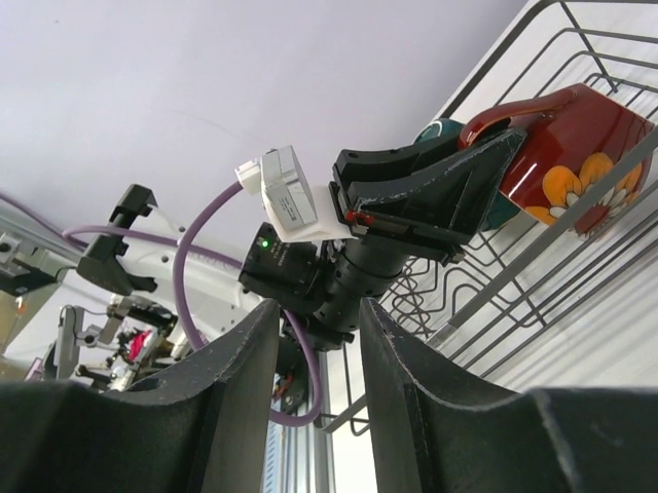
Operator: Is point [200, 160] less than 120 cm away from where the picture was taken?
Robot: Yes
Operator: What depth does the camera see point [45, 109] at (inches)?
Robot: 30.3 in
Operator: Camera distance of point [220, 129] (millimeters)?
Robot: 807 mm
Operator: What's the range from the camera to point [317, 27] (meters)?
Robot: 0.718 m
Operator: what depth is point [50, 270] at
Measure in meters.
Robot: 0.962 m
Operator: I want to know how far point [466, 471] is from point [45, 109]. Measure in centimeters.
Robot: 96.3 cm
